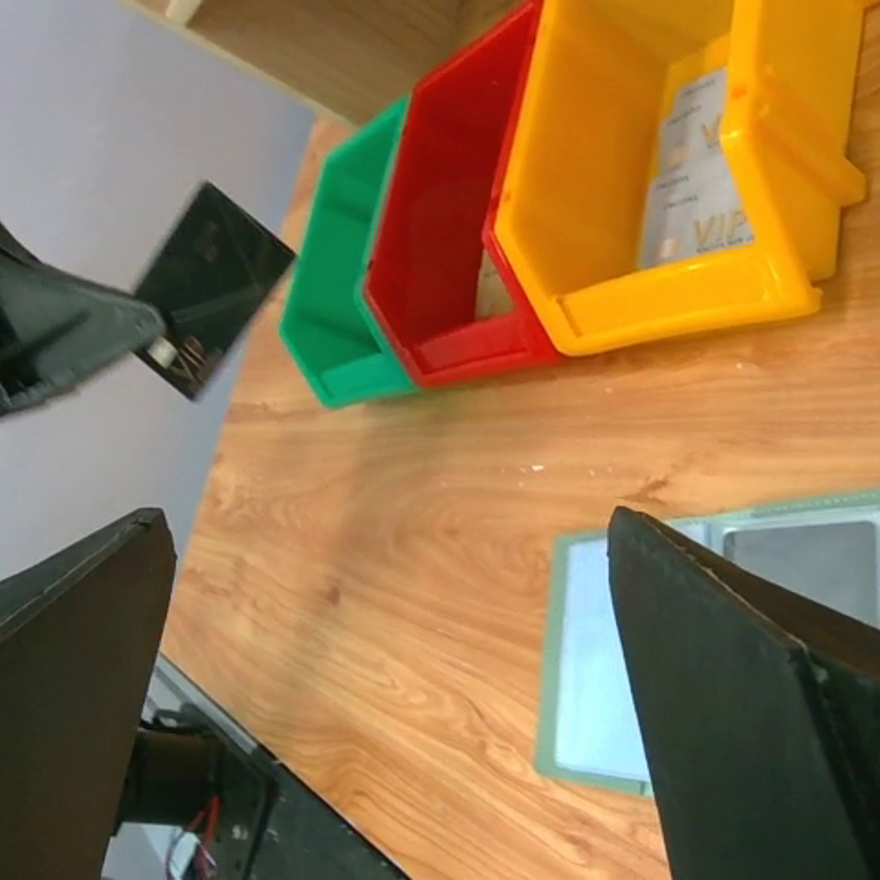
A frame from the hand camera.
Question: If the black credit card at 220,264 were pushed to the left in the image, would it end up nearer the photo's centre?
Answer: no

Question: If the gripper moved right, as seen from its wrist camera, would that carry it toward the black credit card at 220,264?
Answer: no

